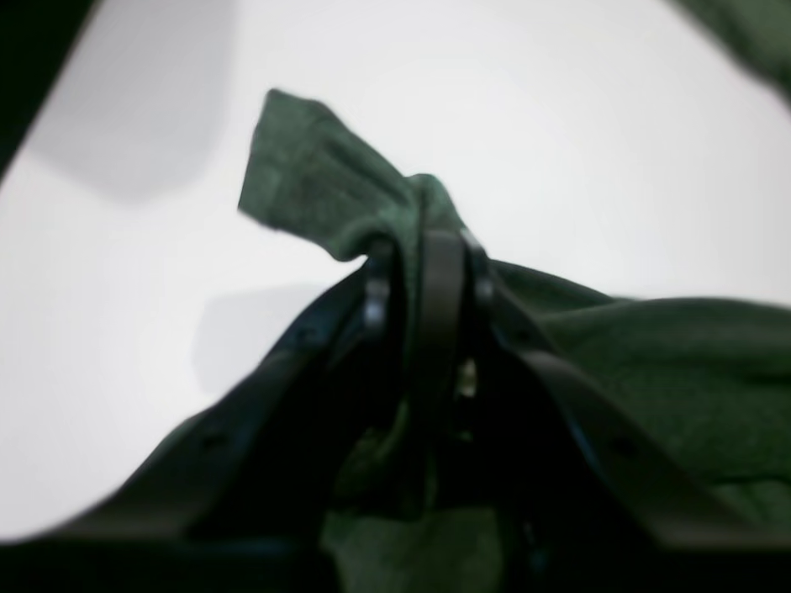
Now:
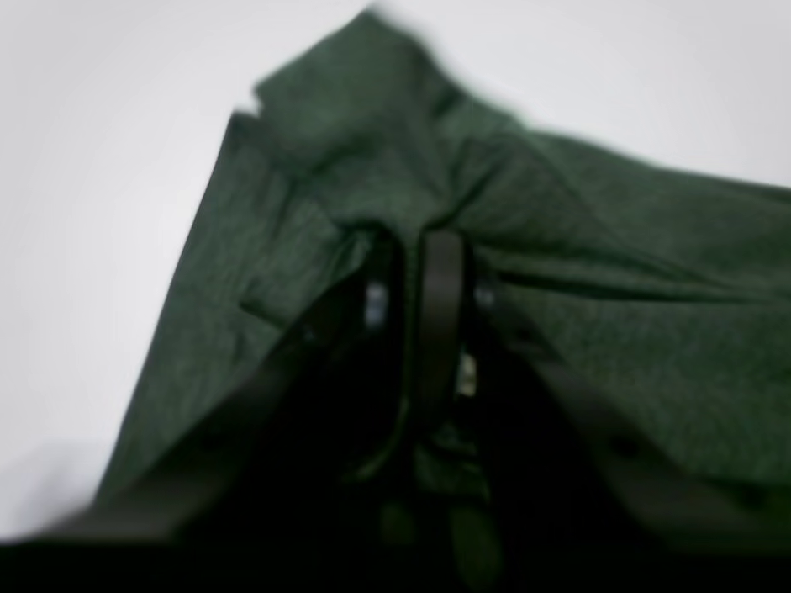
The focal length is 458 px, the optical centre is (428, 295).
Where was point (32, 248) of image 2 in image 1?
out of view
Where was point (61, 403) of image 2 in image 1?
out of view
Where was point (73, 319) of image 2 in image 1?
out of view
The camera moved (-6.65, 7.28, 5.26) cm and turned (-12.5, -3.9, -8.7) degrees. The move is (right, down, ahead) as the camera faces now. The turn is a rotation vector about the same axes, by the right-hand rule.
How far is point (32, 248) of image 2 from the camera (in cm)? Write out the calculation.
Match in image 1: out of view, so can't triangulate
Depth ≈ 11.1 cm
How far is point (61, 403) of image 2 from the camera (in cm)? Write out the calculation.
Match in image 1: out of view, so can't triangulate
Depth ≈ 10.6 cm
